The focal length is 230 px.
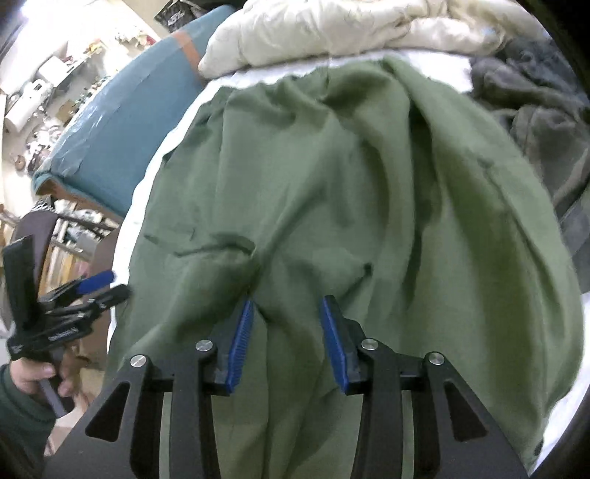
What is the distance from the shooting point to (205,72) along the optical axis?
1.361 ft

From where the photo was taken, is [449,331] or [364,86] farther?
[364,86]

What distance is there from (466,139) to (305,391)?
0.201 meters

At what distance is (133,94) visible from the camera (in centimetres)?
28.9

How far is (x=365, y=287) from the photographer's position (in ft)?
0.494

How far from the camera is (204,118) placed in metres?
0.303

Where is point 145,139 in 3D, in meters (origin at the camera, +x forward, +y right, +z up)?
(0.344, -0.270, 0.203)

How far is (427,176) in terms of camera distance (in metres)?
0.139

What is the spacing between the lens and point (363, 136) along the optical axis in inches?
6.87

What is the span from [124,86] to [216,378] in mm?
487

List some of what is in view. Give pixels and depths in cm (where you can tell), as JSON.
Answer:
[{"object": "sheet", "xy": [166, 147], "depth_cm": 34.3}, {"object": "pants", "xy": [332, 184], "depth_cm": 17.6}, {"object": "comforter", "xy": [350, 29]}, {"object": "dark grey garment", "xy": [535, 110]}]

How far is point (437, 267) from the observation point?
122 mm

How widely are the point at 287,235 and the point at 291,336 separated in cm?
7.3

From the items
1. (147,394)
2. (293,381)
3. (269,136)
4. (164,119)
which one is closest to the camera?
(147,394)

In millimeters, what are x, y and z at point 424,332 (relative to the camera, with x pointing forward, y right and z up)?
(118, 89, -56)

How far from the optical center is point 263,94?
9.75 inches

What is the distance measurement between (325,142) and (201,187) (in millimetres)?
148
